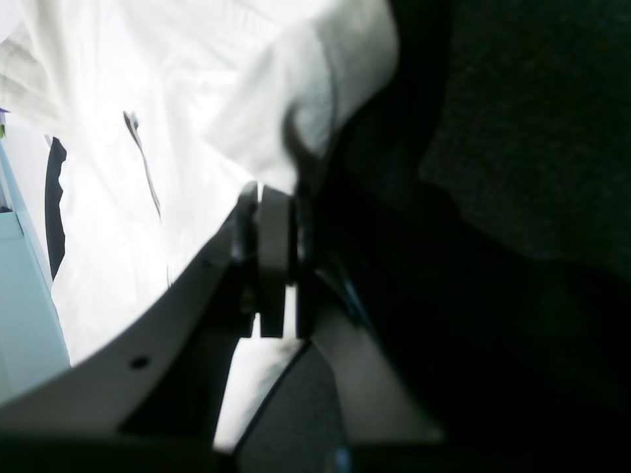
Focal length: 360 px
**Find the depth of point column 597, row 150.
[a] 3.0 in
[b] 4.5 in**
a

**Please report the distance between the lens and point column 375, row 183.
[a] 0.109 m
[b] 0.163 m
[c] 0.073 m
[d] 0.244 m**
a

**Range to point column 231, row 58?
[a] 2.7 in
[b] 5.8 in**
b

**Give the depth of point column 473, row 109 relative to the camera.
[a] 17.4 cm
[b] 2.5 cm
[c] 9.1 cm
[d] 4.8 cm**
c

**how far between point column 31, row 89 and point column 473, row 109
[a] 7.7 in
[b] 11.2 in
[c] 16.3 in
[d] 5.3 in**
c

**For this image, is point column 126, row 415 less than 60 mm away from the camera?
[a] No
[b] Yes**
b

